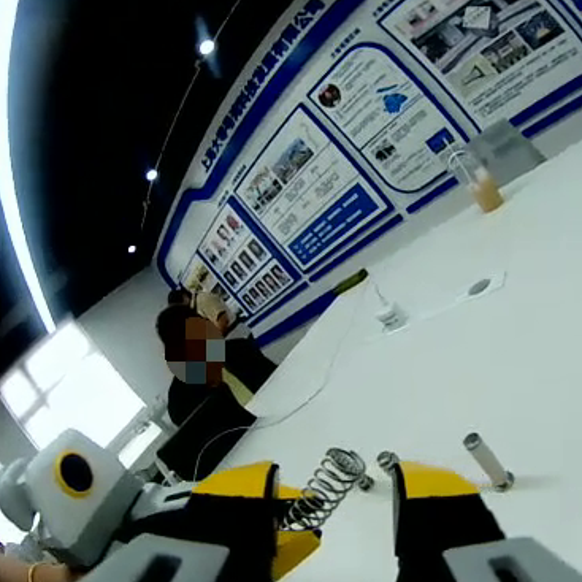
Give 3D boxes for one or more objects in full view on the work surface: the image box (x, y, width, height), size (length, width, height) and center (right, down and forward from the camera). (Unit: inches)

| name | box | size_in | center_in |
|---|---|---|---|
| metal cylinder | [463, 433, 51, 59] | [0.6, 0.2, 2.2] | [5.0, 4.5, 6.6] |

